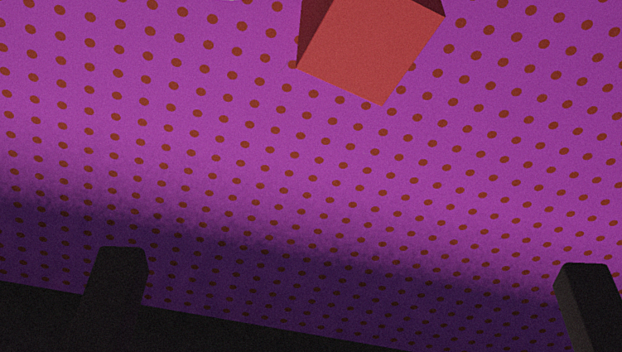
- estimated 3D distance, the surface at x=606, y=78 to the block at x=367, y=27 (cm): 16.6
- est. distance the surface at x=277, y=292 to the surface at x=500, y=7 (cm): 27.0
- distance camera to the block at x=367, y=27 (cm): 24.5
- the surface at x=103, y=67 → the surface at x=222, y=259 length (cm): 17.1
- closest to lens, the surface at x=598, y=132 or the surface at x=277, y=292: surface at x=598, y=132
